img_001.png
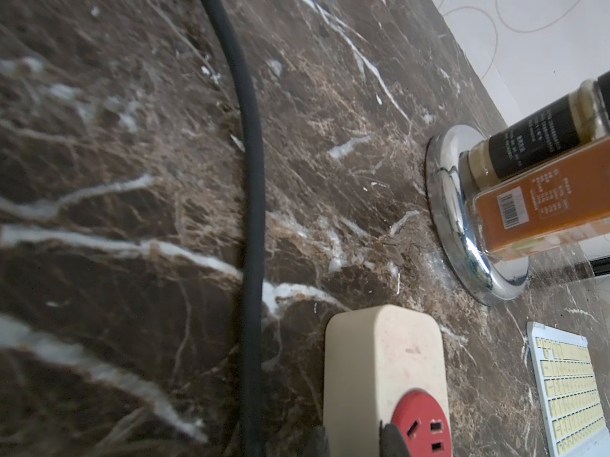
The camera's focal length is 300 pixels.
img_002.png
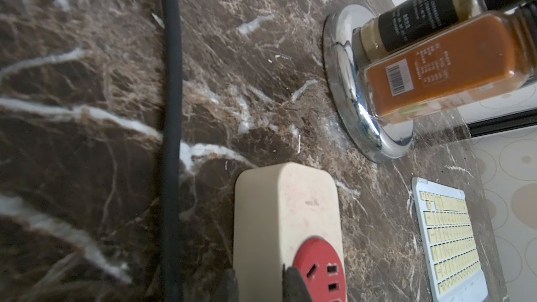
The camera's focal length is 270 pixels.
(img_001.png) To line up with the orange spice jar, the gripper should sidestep right.
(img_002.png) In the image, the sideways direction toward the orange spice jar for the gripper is right.
